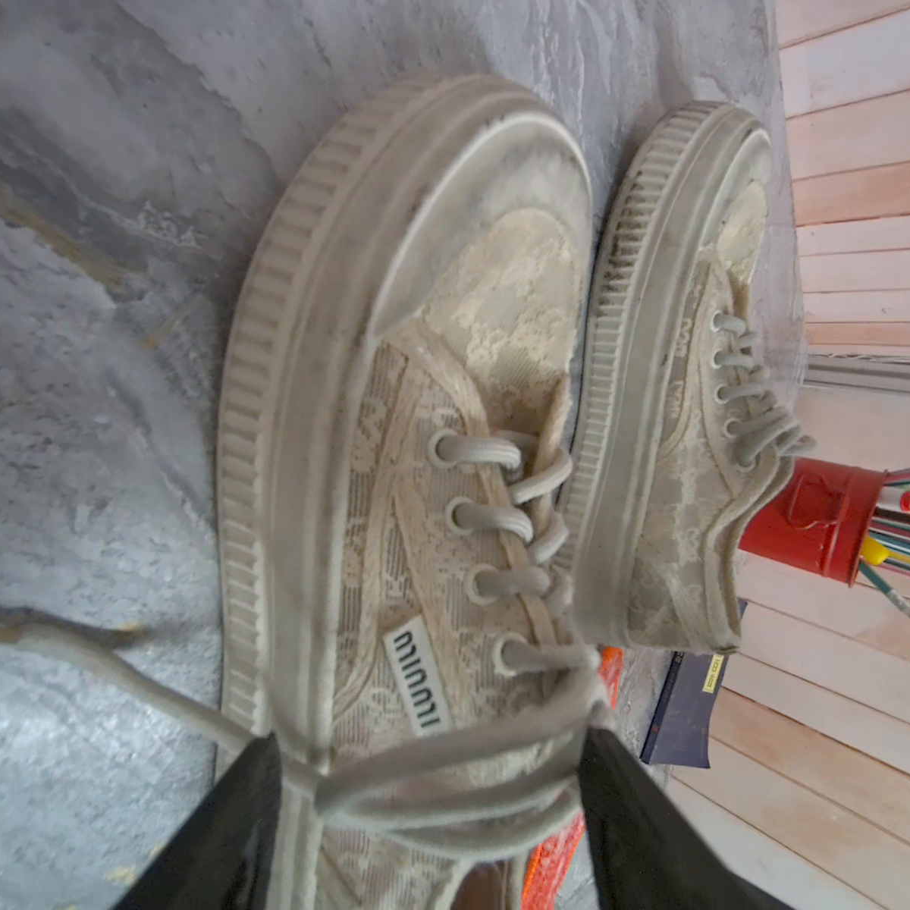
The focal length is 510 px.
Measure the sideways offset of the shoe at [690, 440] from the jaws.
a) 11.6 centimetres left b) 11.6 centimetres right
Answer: b) 11.6 centimetres right
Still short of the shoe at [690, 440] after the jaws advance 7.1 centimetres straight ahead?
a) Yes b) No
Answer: a) Yes
